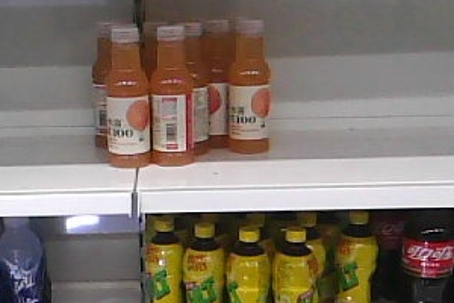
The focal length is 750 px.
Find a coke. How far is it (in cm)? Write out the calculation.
Pixel: (430, 229)
Endpoints: (403, 270), (451, 274)
Apparent span = √((451 − 403)² + (274 − 270)²) = 48 px
Actual span ≈ 7.1 cm
Depth = focal length × actual span / apparent span = 750 × 7.1 / 48 = 110.9 cm
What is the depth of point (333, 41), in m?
1.26
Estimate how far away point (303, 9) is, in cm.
124.3
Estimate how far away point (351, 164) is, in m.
1.07
